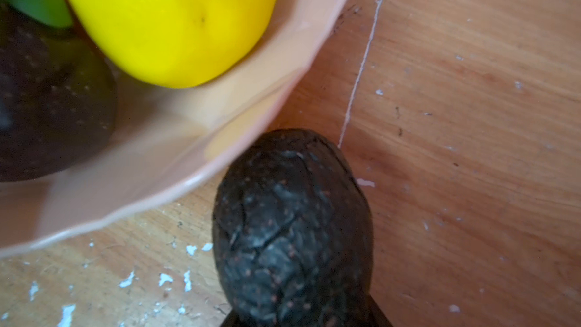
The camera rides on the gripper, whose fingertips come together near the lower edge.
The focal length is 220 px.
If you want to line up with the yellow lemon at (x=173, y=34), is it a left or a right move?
It's left for the yellow lemon at (x=173, y=34).

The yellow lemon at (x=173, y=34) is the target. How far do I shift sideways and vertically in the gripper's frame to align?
Shift 4.8 cm to the left and 9.6 cm up.

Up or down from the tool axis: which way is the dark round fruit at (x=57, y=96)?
The gripper should go up.

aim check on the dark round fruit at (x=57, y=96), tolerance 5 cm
Nope

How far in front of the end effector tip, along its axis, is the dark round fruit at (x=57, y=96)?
1.5 cm from the fingertips.

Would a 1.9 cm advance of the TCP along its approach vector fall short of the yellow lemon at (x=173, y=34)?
Yep

